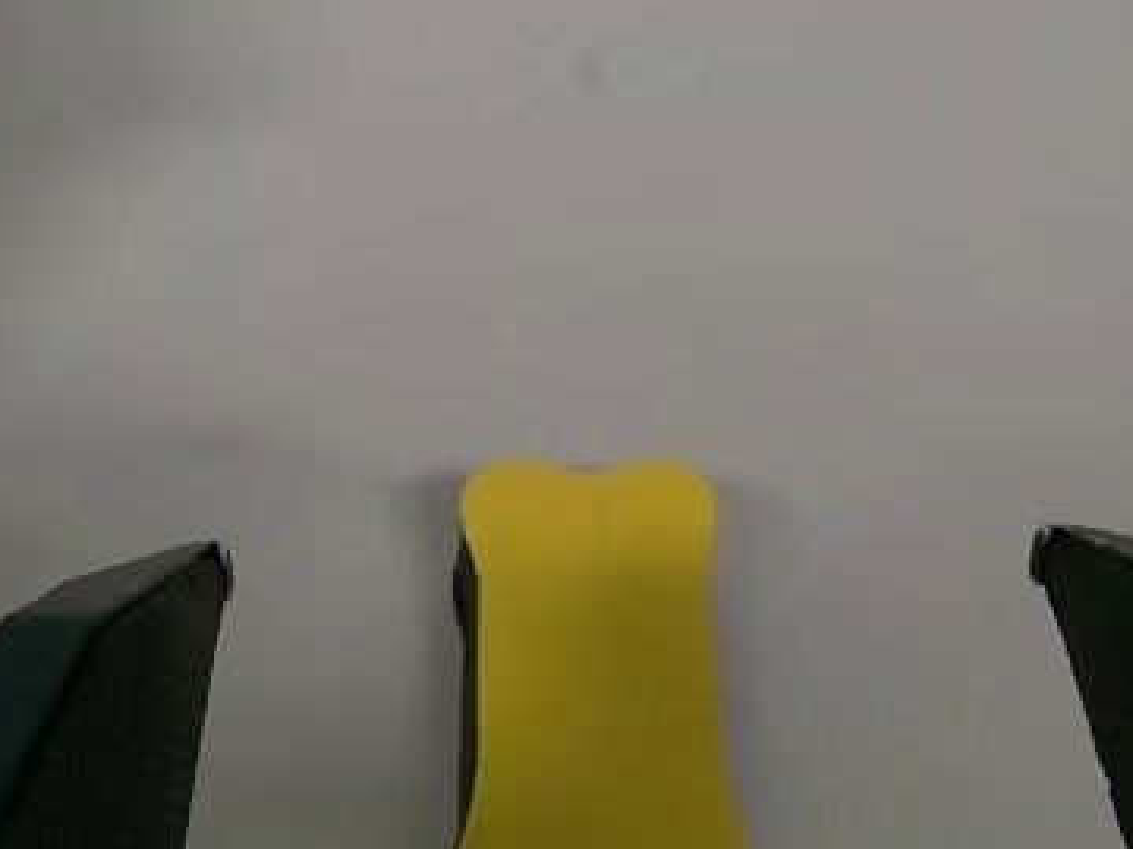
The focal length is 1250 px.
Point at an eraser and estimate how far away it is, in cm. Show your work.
Location: (586, 727)
Edge pixels: (464, 731), (725, 731)
Size in the image = 725 - 464 = 261 px
True size ≈ 3.4 cm
Distance from the camera = focal length * true size / size in the image = 1250 * 3.4 / 261 = 16.3 cm
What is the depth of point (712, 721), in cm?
16.3
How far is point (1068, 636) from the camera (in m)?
0.101
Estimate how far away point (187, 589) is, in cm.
9.5
